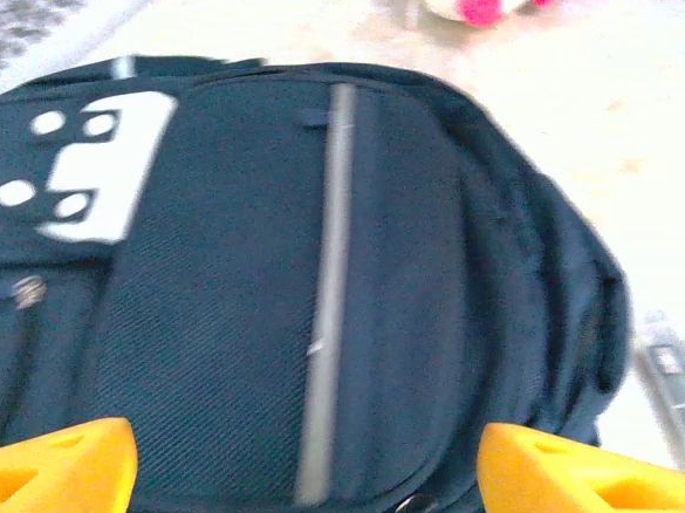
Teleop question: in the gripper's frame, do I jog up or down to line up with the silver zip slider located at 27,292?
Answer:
Down
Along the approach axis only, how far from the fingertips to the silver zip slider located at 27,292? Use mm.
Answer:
143 millimetres
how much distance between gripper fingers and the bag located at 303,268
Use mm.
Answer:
125 millimetres
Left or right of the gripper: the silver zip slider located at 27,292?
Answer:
Left
